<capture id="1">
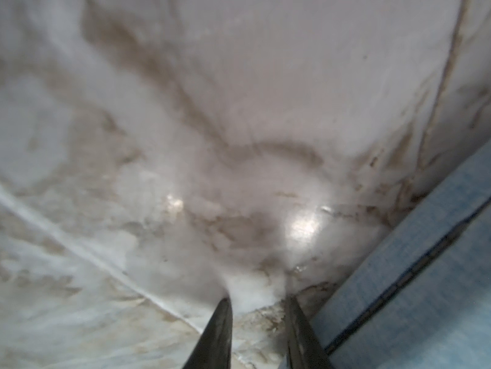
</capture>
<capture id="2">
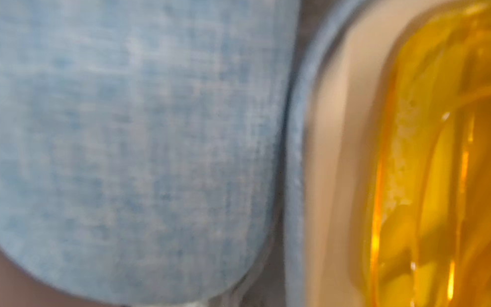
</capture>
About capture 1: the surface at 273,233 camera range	3.0 inches.
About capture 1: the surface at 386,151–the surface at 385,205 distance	0.8 inches.
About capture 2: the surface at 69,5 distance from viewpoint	1.8 inches.
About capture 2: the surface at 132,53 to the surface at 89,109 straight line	0.4 inches.
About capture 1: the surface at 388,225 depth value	3.0 inches.
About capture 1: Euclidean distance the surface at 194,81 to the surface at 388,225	3.2 inches.
